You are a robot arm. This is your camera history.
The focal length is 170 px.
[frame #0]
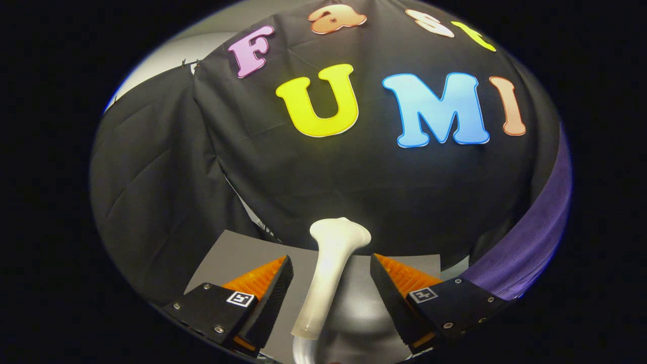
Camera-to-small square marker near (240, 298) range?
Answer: 64 mm.
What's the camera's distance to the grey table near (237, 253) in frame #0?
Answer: 338 mm.
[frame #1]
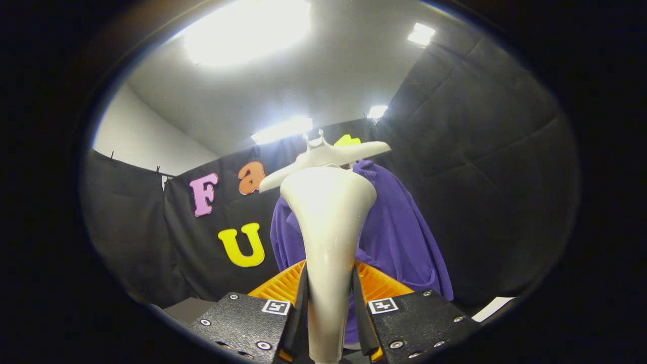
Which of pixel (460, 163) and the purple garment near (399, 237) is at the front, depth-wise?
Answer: The purple garment near (399, 237).
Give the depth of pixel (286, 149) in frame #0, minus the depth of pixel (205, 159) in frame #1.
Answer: -1625 mm.
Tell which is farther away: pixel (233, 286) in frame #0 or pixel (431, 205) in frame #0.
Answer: Pixel (431, 205) in frame #0.
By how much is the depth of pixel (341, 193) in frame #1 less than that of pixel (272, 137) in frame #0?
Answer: 517 mm.
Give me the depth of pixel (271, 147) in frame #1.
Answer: 1106 mm.
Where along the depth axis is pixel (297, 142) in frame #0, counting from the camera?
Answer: 640 mm.
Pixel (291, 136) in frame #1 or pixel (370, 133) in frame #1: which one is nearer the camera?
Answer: Pixel (291, 136) in frame #1.
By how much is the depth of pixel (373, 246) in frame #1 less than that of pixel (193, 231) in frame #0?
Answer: 304 mm.
